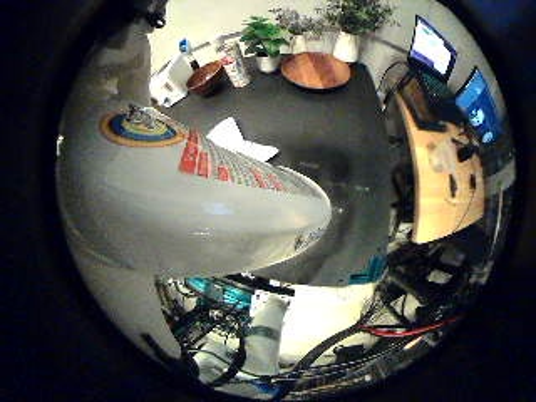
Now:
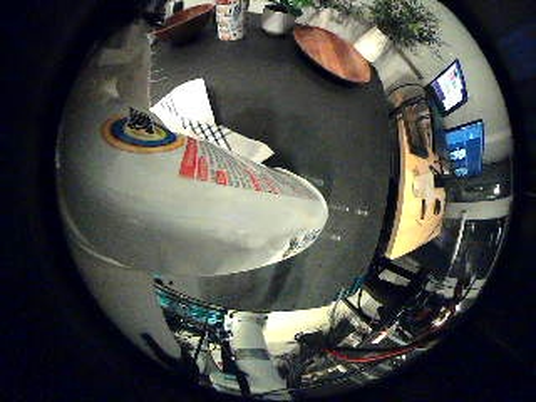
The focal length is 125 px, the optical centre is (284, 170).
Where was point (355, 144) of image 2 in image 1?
[344, 134]
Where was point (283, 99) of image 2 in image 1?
[283, 117]
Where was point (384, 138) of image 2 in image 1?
[377, 122]
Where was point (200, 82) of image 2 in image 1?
[230, 120]
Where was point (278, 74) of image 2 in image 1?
[278, 102]
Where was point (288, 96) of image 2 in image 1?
[286, 114]
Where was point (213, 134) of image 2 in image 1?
[243, 146]
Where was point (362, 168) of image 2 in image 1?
[354, 150]
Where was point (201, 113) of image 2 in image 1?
[235, 136]
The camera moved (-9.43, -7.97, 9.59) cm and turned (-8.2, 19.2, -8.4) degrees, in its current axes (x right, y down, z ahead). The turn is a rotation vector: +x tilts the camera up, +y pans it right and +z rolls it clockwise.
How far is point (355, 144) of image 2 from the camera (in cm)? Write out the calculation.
Match in image 1: (344, 134)
Lens distortion: too large to triangulate
Depth by eye: about 27.3 cm
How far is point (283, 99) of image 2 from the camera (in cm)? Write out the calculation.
Match in image 1: (283, 117)
Lens distortion: too large to triangulate
Depth by eye: about 23.5 cm
